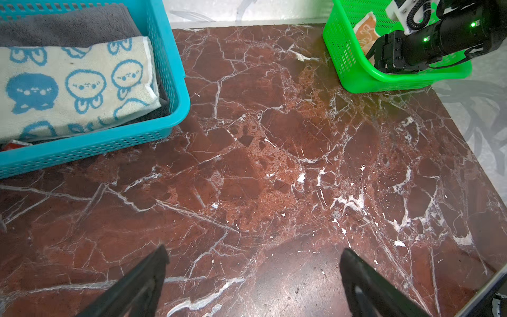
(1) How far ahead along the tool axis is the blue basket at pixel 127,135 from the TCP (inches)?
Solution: Approximately 5.1 in.
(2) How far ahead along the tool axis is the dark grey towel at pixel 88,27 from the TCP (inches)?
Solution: Approximately 10.5 in.
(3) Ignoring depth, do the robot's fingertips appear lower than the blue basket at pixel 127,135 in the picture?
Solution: Yes.
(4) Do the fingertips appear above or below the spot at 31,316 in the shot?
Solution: The fingertips appear above the spot at 31,316 in the shot.
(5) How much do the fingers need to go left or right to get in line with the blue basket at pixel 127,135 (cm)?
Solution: Roughly 13.8 cm left for the blue basket at pixel 127,135.
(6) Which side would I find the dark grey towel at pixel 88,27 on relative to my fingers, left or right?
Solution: Left, that's it.
